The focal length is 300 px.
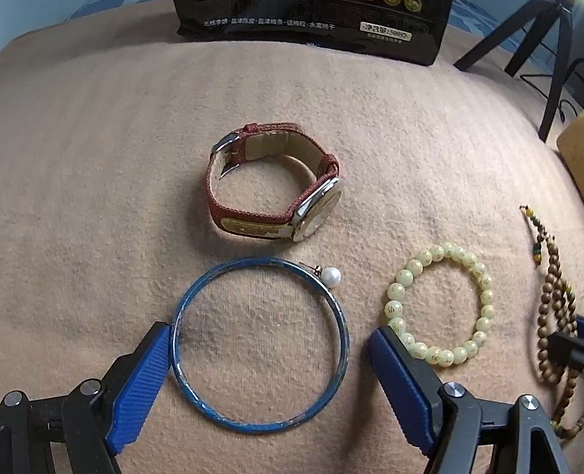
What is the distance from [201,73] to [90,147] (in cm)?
9.1

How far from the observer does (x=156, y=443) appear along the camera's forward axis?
85mm

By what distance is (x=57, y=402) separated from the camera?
55 mm

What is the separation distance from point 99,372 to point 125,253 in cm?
5.4

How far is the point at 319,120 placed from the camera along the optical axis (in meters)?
0.165

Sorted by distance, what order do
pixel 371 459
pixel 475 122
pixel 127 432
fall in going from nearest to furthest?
pixel 127 432 → pixel 371 459 → pixel 475 122

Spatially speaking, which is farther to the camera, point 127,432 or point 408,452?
point 408,452

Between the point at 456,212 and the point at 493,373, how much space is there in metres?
0.089

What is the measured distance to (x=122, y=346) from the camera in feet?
0.327

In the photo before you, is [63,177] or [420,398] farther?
[63,177]

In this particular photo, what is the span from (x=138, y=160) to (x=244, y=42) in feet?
0.466

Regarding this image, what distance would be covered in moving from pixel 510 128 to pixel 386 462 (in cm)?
27.3

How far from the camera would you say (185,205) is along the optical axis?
13.1cm

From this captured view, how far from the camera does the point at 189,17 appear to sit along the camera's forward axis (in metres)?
0.187

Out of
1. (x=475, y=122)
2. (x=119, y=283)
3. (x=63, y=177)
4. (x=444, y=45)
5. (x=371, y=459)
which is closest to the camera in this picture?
(x=371, y=459)

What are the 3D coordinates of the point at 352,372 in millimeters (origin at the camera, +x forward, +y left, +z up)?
(107, -25, -53)

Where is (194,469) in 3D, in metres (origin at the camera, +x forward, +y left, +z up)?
(0.082, 0.035, -0.088)

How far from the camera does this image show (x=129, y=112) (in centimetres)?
15.7

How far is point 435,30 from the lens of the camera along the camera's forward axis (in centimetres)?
19.3

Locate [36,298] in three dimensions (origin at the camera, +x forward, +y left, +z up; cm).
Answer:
(10.1, 12.2, -2.9)

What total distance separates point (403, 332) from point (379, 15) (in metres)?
0.239

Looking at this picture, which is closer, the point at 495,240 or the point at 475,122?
the point at 495,240

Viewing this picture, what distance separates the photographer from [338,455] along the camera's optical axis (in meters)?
0.091
